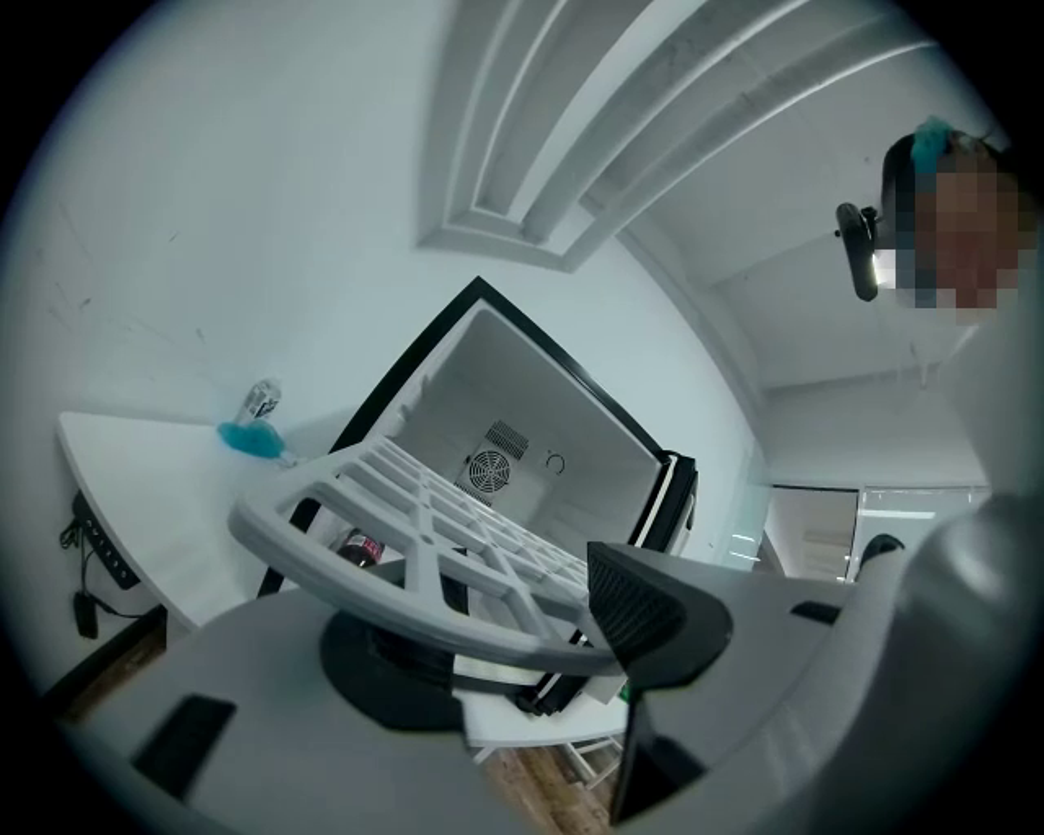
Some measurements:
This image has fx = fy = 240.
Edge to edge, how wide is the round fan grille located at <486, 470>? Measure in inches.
3.2

